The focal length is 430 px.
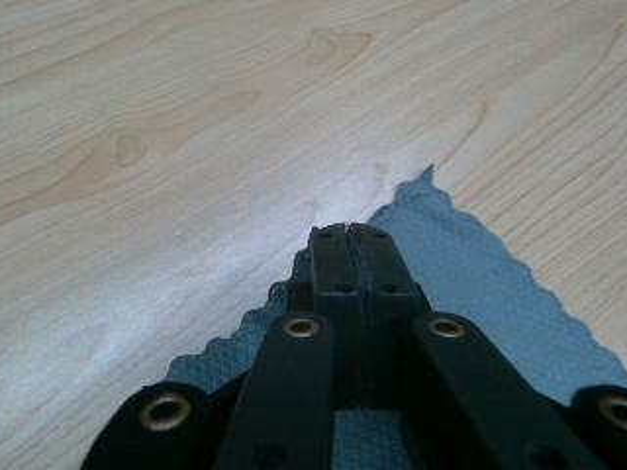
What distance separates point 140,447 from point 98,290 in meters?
0.10

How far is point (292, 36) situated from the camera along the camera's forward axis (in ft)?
0.66

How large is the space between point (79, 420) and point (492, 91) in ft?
0.69

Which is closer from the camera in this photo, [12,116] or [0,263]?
[0,263]

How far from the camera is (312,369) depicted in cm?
6.3

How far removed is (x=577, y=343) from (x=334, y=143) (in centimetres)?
11.1

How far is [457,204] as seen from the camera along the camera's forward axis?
16.8 cm

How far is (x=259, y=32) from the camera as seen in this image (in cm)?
19.9

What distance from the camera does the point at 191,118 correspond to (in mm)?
171

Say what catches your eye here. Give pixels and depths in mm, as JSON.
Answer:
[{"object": "cloth", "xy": [488, 288], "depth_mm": 147}]

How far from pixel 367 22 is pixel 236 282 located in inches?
5.85

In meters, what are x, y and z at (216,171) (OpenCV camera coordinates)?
(-0.037, -0.024, 0.162)

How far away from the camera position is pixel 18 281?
0.442 ft

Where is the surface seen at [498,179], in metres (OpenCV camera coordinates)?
(0.076, -0.023, 0.177)

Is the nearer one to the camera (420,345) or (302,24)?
(420,345)

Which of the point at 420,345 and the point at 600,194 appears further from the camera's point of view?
the point at 600,194

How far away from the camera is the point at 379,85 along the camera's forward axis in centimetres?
19.3

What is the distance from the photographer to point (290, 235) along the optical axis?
0.15 metres
